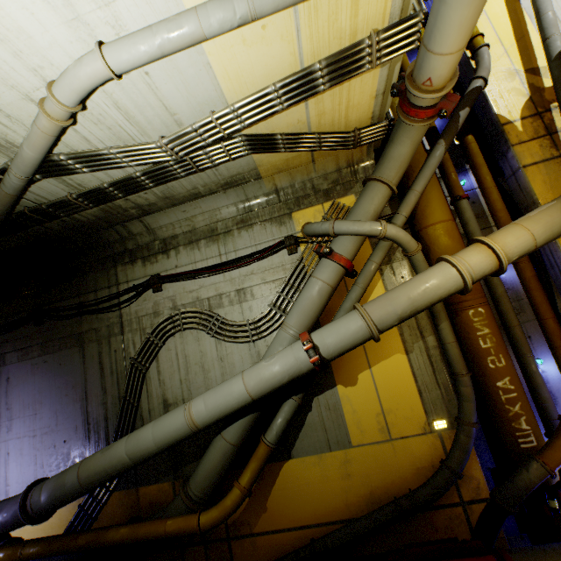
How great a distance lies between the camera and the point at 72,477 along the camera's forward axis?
4355mm

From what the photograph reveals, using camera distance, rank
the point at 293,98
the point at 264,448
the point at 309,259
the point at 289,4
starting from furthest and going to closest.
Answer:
the point at 309,259, the point at 264,448, the point at 293,98, the point at 289,4

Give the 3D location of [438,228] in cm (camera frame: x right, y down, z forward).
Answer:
(281, -93, 498)

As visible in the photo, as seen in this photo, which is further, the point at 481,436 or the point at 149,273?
the point at 149,273

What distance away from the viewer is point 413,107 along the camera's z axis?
3945mm

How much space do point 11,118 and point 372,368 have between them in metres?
6.18

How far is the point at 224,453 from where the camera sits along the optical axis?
447cm

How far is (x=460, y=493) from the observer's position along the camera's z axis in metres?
4.42

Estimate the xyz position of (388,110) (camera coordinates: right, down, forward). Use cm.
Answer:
(183, -288, 474)

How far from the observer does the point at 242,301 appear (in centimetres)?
565

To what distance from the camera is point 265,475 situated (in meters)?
4.98

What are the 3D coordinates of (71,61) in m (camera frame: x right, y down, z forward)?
(-2.16, -2.26, 2.90)

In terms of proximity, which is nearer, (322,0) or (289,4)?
(289,4)

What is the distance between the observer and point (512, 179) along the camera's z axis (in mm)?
5430

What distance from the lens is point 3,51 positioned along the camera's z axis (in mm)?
2686

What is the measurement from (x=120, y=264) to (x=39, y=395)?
3308mm

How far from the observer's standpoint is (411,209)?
198 inches

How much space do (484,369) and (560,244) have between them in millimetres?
2571

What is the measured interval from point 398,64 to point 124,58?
11.5ft

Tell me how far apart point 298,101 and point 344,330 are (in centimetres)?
324

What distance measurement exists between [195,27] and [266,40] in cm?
87

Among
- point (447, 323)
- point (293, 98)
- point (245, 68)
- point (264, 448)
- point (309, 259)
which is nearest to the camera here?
point (245, 68)

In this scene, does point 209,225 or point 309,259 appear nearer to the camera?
point 309,259
